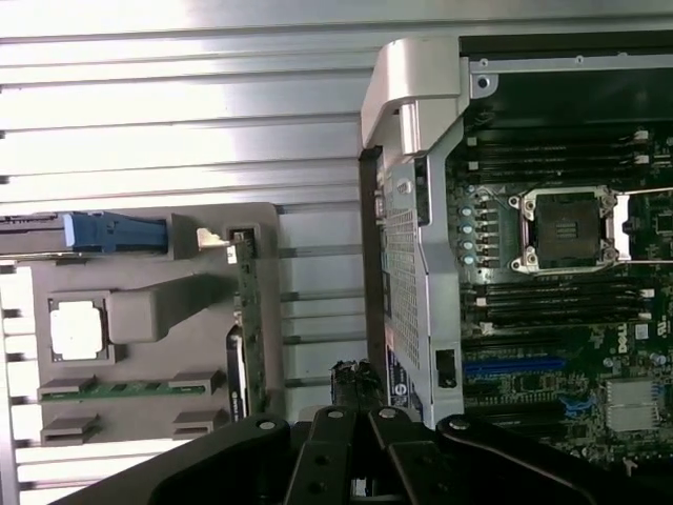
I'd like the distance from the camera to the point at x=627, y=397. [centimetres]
Roughly 36.4 cm.
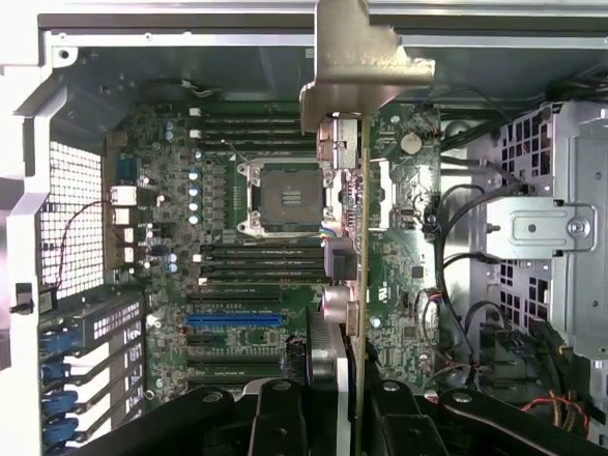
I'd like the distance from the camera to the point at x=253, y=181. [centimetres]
Roughly 38.8 cm.
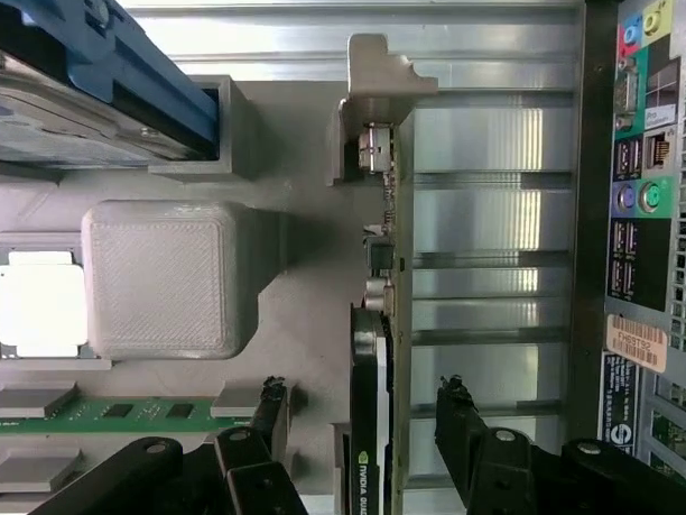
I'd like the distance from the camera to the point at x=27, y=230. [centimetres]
Roughly 21.0 cm.
